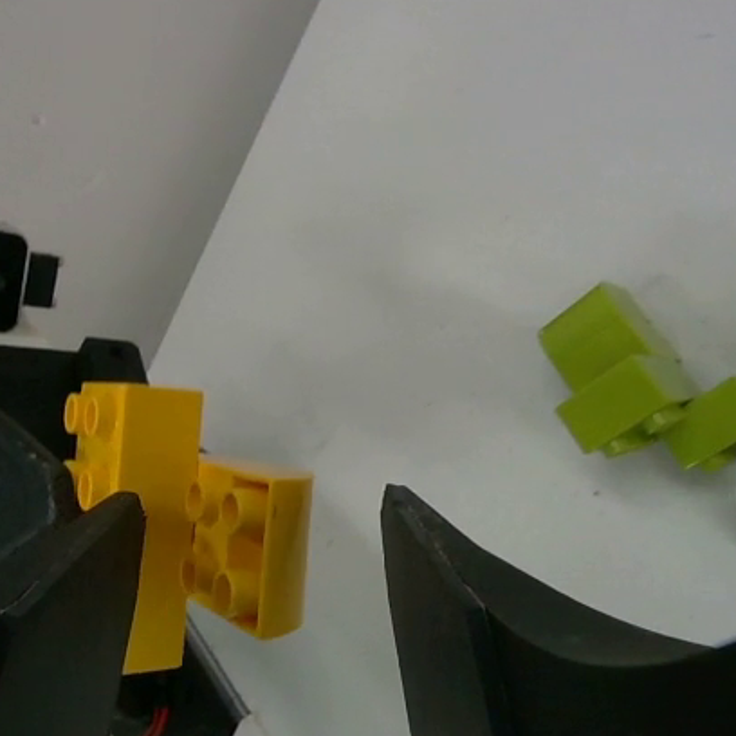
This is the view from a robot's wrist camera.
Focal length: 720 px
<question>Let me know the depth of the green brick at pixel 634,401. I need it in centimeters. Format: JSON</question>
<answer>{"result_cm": 23}</answer>
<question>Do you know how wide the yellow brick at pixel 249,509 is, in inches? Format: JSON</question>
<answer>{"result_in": 1}</answer>
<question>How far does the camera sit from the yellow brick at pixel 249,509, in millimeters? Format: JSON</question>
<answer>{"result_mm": 141}</answer>
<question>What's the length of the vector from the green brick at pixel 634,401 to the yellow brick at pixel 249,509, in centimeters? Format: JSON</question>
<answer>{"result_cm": 15}</answer>
